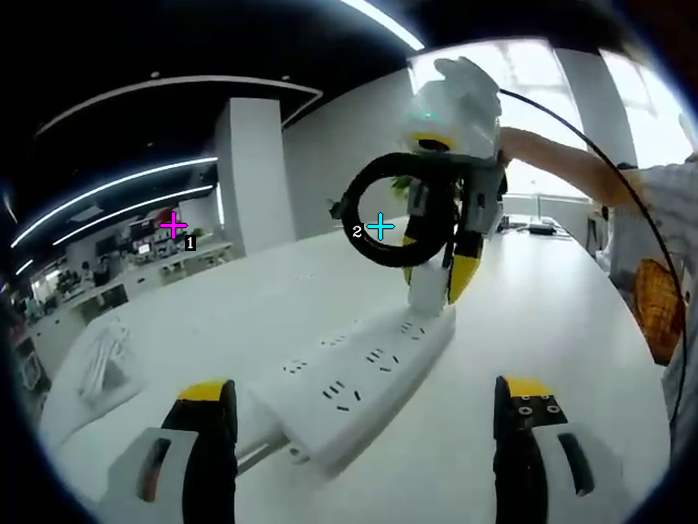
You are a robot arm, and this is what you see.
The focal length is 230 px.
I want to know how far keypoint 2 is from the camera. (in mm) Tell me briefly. 1183 millimetres, roughly.
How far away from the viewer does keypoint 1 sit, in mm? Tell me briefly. The camera is 3574 millimetres from keypoint 1.
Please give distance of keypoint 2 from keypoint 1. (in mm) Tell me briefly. That's roughly 4702 millimetres.
